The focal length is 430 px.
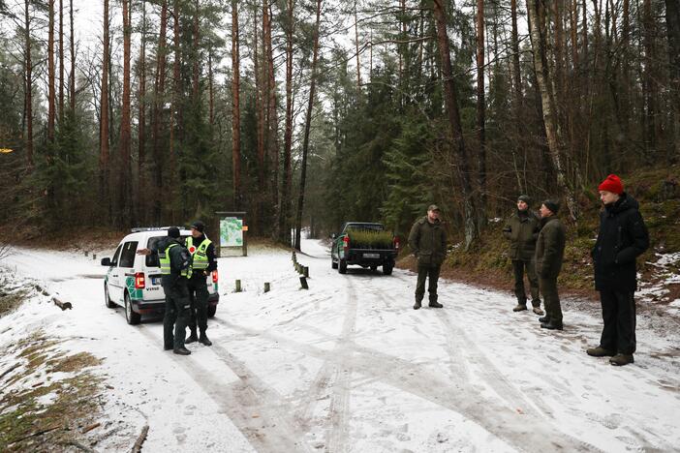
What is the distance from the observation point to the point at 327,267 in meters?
19.0

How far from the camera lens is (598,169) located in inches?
602

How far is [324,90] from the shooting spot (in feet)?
90.5

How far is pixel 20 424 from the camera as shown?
4.23 m

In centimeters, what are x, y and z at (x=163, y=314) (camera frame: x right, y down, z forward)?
(-370, 184, 899)

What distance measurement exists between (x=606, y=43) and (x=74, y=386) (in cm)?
1776

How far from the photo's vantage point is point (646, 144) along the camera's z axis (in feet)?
51.2

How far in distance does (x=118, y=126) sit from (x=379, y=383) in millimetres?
43454

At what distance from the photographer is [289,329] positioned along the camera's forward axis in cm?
760

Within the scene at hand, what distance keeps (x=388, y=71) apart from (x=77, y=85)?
96.5 feet

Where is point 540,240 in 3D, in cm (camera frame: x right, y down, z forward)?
(316, 22, 674)

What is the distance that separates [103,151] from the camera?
27.0m

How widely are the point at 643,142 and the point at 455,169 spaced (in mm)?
6626

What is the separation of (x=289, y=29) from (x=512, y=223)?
21.5 m

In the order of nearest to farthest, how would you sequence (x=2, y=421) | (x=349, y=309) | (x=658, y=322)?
(x=2, y=421)
(x=658, y=322)
(x=349, y=309)

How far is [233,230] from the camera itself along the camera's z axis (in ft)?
77.6

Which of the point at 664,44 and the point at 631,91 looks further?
the point at 631,91

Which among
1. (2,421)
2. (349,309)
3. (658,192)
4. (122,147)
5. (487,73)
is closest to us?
(2,421)

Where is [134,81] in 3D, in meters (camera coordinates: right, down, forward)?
(-17.42, -12.25, 36.34)

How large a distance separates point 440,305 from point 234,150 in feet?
64.5

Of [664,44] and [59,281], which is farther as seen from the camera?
[59,281]

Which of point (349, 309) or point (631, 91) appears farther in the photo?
point (631, 91)

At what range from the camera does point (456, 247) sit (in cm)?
1748
